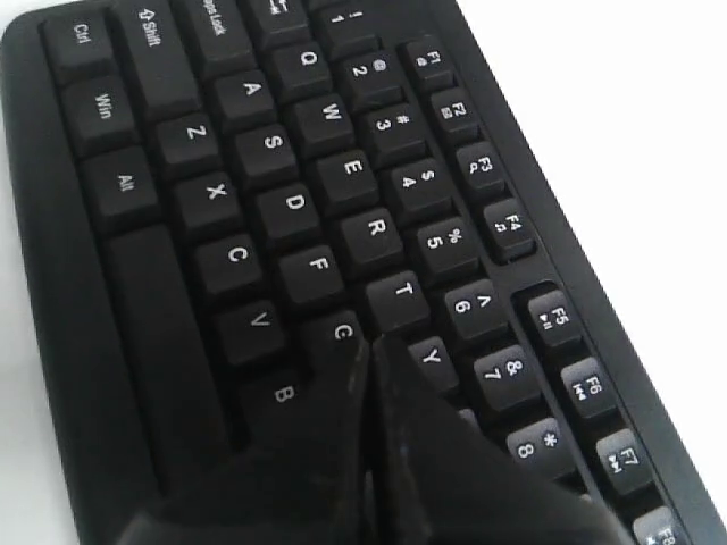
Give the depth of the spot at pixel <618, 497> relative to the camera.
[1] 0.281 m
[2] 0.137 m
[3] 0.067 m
2
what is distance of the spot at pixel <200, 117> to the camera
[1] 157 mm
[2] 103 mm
1
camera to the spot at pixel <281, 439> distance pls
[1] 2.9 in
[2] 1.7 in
1
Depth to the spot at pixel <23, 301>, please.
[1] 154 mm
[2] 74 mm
1
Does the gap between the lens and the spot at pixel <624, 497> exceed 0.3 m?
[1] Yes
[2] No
2
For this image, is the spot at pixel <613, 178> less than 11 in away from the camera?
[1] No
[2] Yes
2
